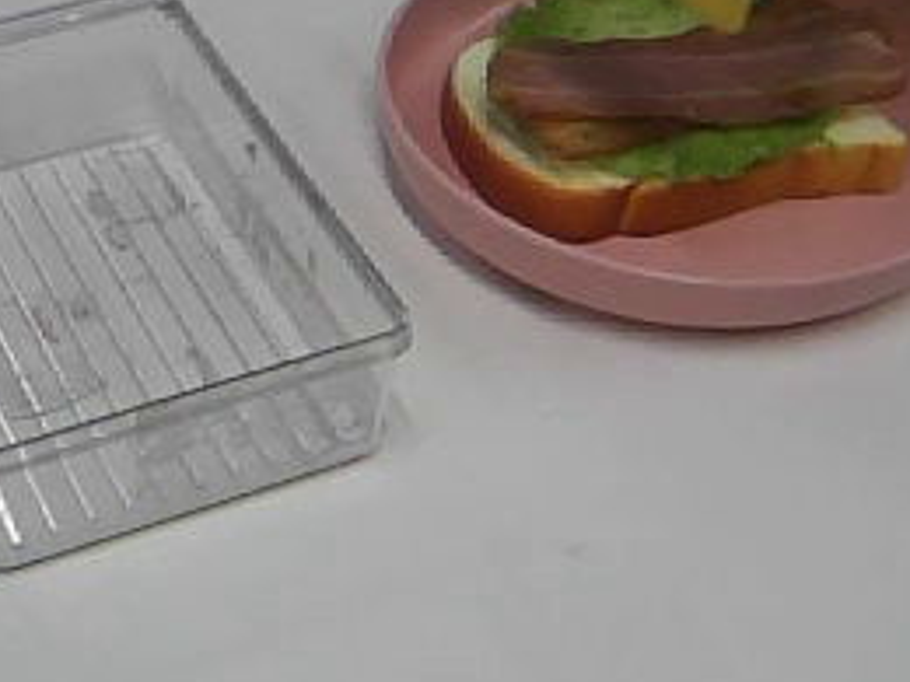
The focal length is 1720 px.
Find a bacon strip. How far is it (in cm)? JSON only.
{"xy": [806, 57], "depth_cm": 56.8}
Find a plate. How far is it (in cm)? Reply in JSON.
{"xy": [789, 264], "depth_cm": 55.0}
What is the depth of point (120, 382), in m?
0.52
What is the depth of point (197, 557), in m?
0.47
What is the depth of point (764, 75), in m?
0.56
